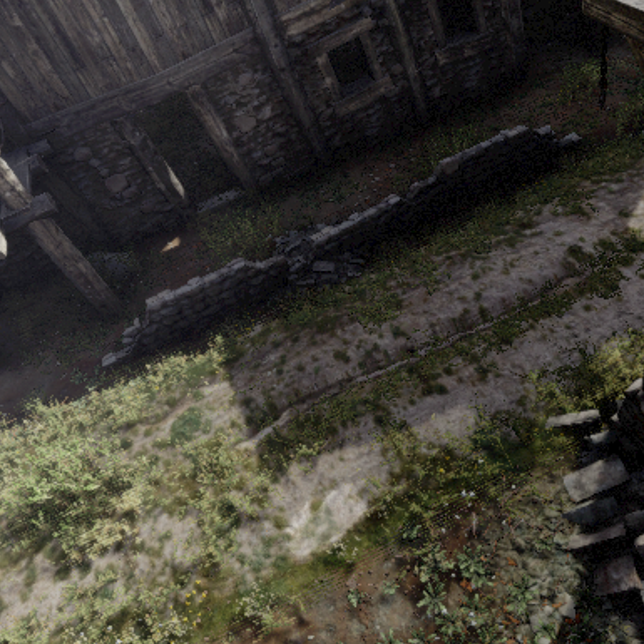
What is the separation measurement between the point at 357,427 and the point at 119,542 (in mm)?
3512

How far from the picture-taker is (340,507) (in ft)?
21.7

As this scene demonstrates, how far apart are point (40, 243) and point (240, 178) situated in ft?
14.0

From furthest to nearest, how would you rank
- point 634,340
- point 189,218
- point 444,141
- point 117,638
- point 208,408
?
1. point 189,218
2. point 444,141
3. point 208,408
4. point 634,340
5. point 117,638

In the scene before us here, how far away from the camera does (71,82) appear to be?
1073cm

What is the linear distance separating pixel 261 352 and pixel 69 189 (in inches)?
218

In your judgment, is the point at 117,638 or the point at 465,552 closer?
the point at 465,552

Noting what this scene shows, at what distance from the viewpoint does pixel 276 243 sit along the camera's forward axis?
11.2 metres

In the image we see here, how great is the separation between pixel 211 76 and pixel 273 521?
27.7 feet

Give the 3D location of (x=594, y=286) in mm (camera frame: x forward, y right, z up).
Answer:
(7749, 4131, 523)

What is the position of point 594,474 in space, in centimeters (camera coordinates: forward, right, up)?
(582, 325, -181)

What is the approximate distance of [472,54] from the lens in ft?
40.0

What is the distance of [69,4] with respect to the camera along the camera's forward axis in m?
10.2

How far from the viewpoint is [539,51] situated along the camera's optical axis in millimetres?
13558

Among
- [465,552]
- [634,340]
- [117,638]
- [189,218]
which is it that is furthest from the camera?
[189,218]

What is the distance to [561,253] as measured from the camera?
28.0ft

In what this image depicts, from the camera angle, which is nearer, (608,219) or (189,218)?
(608,219)

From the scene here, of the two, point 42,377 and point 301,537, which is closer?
point 301,537

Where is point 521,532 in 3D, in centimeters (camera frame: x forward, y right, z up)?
(577, 234, -248)

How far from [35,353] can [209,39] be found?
6.55m

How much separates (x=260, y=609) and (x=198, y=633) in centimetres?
78

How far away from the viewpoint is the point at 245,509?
7008 millimetres

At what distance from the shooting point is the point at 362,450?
7078 mm
